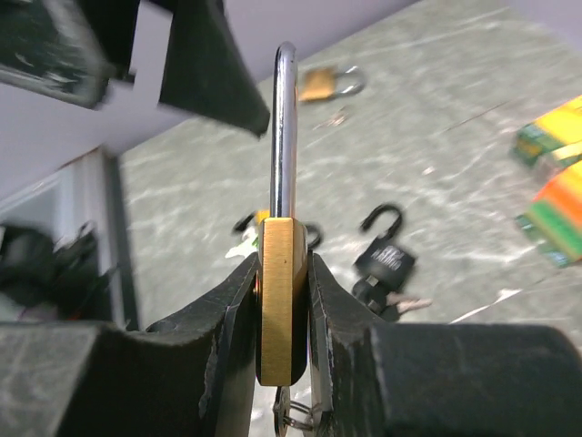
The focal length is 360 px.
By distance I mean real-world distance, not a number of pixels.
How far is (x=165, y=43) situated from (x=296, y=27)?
0.23m

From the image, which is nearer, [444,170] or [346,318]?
[346,318]

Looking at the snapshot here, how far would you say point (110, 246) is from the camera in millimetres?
561

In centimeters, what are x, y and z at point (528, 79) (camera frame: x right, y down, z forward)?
(32.2, -19.1, 49.3)

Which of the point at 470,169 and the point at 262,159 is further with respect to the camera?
the point at 262,159

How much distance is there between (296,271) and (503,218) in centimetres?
38.9

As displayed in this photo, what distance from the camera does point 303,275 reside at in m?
0.11

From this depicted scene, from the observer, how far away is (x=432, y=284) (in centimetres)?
39.8

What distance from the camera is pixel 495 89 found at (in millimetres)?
500

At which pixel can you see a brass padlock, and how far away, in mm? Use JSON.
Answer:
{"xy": [284, 309], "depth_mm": 99}

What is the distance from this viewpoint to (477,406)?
2.9 centimetres

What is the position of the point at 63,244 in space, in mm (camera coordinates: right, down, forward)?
(-386, 46, 583)

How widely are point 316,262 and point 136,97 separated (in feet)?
2.05

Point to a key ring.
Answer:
(300,417)

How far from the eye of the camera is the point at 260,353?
0.320ft

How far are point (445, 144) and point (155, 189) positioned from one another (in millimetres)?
451

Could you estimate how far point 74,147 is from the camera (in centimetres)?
66.8

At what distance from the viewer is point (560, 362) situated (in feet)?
0.10

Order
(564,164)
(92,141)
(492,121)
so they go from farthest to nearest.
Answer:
1. (92,141)
2. (492,121)
3. (564,164)
